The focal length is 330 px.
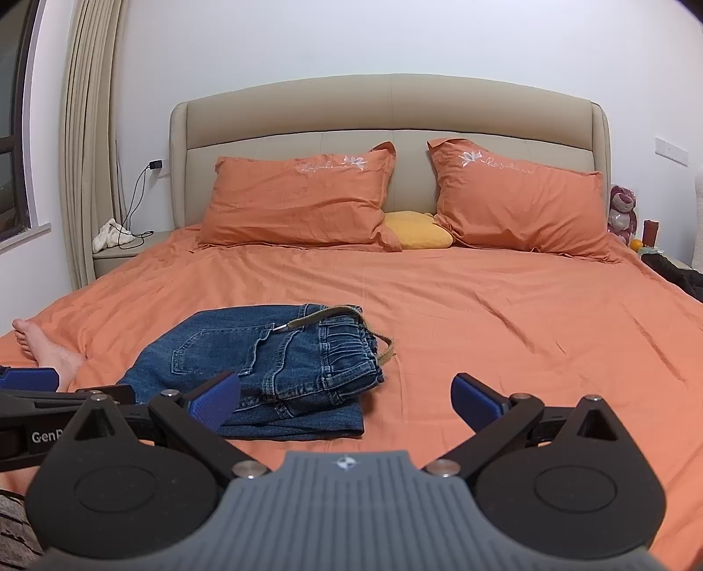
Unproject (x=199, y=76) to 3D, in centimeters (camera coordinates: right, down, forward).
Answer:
(-74.3, -109.4, 119.7)

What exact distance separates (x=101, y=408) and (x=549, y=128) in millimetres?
1541

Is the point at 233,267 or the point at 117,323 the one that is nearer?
the point at 117,323

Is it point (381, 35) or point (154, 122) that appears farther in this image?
point (154, 122)

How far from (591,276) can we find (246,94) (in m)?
1.491

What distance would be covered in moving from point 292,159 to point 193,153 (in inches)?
23.27

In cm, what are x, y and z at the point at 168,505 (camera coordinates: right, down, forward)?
(-3.4, 3.9, 4.5)

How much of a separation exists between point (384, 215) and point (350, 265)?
326 millimetres

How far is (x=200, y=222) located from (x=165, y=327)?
96.0cm

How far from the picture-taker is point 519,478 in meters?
0.052

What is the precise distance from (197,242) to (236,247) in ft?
0.772

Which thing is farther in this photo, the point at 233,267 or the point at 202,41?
the point at 202,41

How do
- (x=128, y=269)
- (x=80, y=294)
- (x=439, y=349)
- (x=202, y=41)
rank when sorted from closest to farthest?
(x=439, y=349) < (x=80, y=294) < (x=128, y=269) < (x=202, y=41)

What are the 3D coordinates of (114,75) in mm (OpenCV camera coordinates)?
(-1304, -1233, 1102)

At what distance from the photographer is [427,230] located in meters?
1.012

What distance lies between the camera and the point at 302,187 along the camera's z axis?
1.038 meters

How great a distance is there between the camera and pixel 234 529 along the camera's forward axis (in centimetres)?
4.2

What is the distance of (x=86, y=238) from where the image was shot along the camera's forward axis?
1.215 metres

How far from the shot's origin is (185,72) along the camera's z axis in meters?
1.187

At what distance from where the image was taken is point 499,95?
40.73 inches

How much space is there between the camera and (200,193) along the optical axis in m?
1.330

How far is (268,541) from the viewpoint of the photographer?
0.040 metres

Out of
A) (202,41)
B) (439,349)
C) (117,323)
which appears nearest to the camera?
(439,349)
